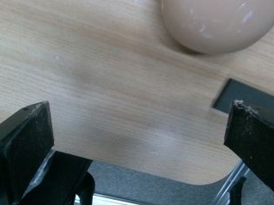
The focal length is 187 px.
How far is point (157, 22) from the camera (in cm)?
9.9
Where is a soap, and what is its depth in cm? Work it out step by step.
Location: (220, 21)
Edges: (166, 26), (271, 26)
Size in the image = 271 − 166 = 105 px
Real size ≈ 4.5 cm
Distance from the camera = focal length × real size / size in the image = 187 × 4.5 / 105 = 8.0 cm
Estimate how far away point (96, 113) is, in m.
0.120
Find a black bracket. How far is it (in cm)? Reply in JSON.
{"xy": [247, 97], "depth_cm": 11.1}
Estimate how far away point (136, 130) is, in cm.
12.5
